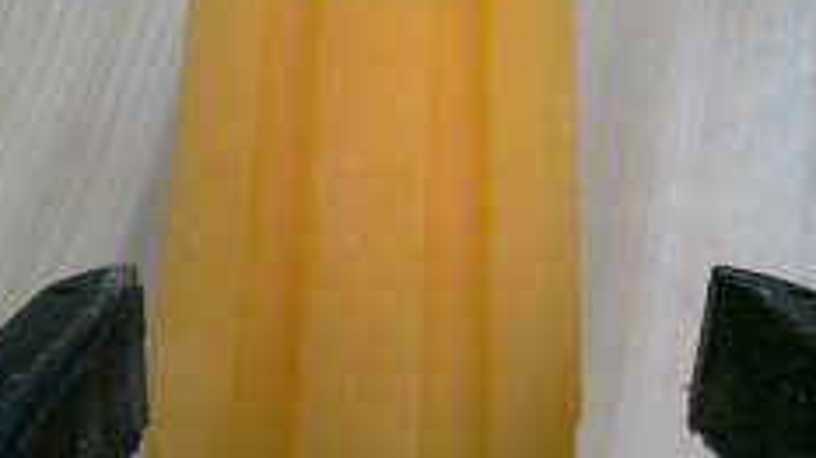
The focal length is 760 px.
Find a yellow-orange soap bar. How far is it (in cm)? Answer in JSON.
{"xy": [365, 340], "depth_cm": 12.2}
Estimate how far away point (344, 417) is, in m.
0.120
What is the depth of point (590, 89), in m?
0.223
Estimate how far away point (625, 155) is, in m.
0.217
